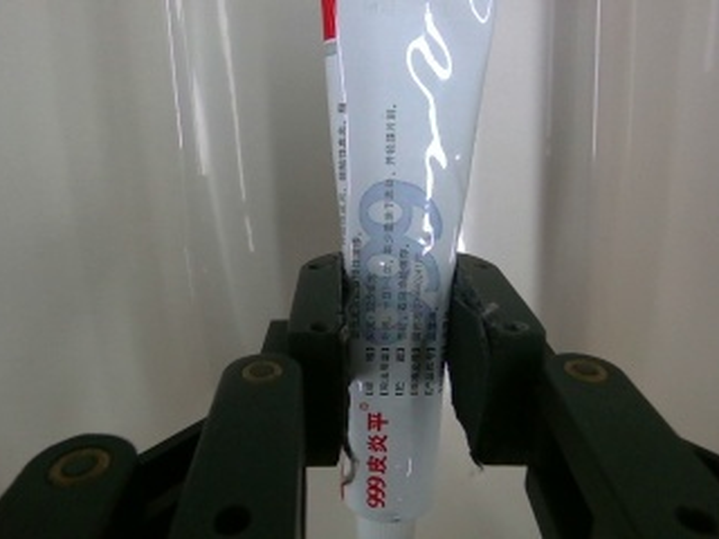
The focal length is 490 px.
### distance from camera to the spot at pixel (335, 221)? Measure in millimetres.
180 mm.

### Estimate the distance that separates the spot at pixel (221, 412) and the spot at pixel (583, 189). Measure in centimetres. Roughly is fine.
16 cm.

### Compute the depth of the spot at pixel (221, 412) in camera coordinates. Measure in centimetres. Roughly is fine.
6 cm.

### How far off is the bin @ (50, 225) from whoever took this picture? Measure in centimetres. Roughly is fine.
18 cm.

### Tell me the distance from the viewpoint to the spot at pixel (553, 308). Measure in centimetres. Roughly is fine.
19 cm.

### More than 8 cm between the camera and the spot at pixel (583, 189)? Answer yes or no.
Yes.

